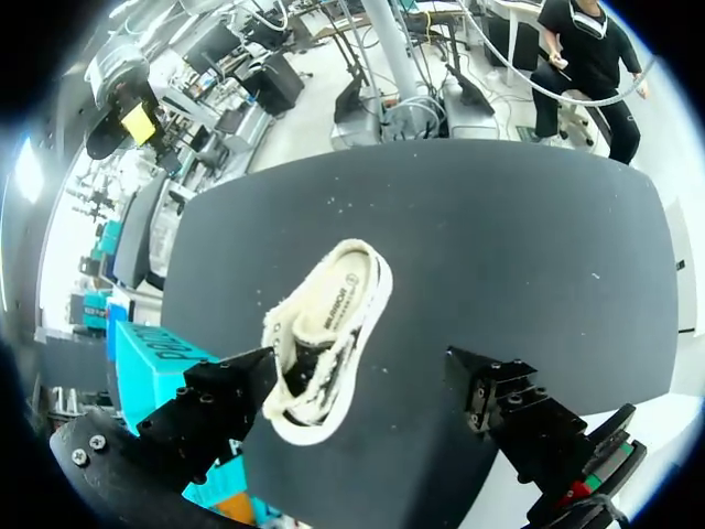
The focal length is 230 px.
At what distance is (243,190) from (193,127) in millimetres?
4067

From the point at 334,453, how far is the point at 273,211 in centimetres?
39.4

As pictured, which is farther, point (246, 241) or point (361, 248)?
point (246, 241)

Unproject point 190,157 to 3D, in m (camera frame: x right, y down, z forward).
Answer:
(-2.248, -1.513, 2.208)

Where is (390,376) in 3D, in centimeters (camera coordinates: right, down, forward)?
(3.6, 12.1, 24.8)

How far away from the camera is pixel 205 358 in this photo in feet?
1.07

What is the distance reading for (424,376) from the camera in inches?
9.21

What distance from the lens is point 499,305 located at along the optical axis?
222 mm

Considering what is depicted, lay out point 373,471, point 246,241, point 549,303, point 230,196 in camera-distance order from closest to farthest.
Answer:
1. point 549,303
2. point 373,471
3. point 246,241
4. point 230,196

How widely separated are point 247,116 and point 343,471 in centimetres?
225.5

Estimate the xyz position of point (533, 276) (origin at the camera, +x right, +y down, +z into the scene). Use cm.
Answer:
(20.0, 0.6, 21.3)

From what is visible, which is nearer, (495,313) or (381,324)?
(495,313)

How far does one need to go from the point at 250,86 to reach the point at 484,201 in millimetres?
2276

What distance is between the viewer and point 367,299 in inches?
8.65

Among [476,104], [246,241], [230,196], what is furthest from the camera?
[476,104]

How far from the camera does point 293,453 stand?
0.859 feet

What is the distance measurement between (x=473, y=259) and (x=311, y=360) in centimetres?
20.5

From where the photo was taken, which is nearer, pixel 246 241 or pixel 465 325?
pixel 465 325

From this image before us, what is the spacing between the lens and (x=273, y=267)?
346 millimetres

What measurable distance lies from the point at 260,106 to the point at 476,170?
88.91 inches

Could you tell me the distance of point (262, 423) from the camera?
29.1 cm

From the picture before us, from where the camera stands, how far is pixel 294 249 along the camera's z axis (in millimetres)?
338

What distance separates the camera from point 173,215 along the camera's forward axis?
7.244ft
